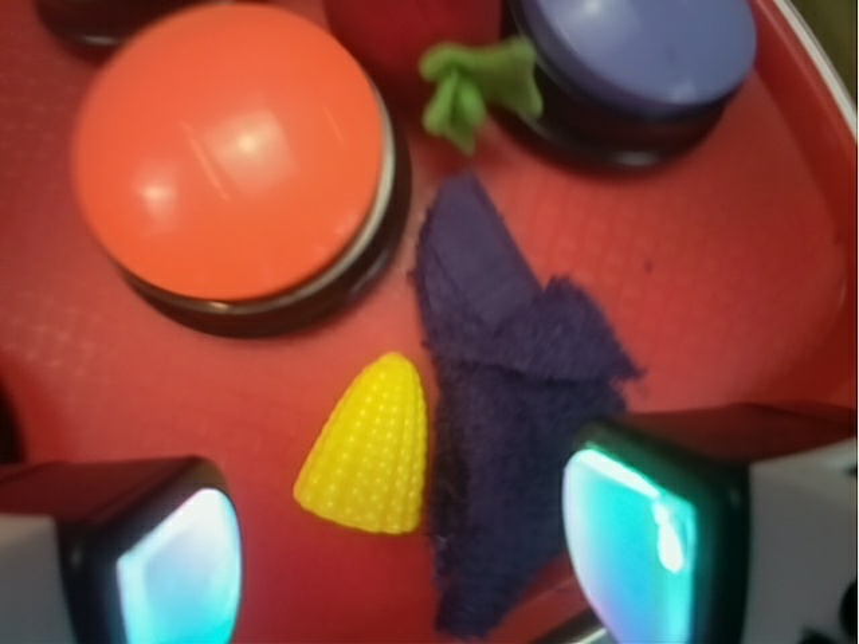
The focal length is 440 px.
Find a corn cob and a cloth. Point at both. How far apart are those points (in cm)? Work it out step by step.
Corn cob: pixel (367, 447), depth ≈ 10.5 cm
Cloth: pixel (517, 389), depth ≈ 11.7 cm
Offset across the image ≈ 4.1 cm
Depth offset = 11.7 - 10.5 = 1.2 cm
Distance = sqrt(offset across the image^2 + depth offset^2) = sqrt(4.1^2 + 1.2^2) = 4.3 cm
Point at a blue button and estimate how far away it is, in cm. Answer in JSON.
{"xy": [631, 54], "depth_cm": 10.6}
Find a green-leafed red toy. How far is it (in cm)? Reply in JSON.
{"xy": [477, 81], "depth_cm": 10.4}
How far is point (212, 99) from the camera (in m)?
0.097
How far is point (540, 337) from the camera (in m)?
0.106
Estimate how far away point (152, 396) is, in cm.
12.5
